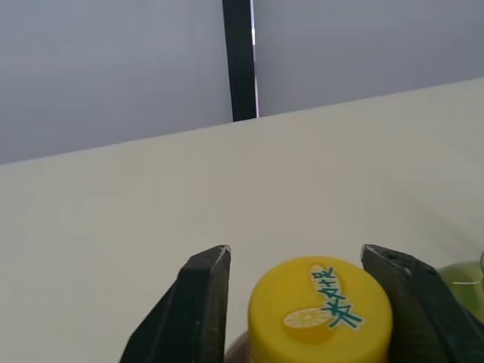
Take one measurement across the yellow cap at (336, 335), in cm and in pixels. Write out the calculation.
Physical span ≈ 2.7 cm
Endpoints: (249, 335), (390, 335)
Apparent span = 390 - 249 = 141 px
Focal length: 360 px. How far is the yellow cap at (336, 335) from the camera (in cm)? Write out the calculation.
Distance = focal length * physical span / apparent span = 360 * 2.7 / 141 = 6.9 cm
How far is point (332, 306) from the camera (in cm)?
7.4
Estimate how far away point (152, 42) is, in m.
0.566
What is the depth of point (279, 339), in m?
0.068
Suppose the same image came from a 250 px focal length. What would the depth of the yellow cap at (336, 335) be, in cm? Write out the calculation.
Distance = focal length * physical span / apparent span = 250 * 2.7 / 141 = 4.8 cm
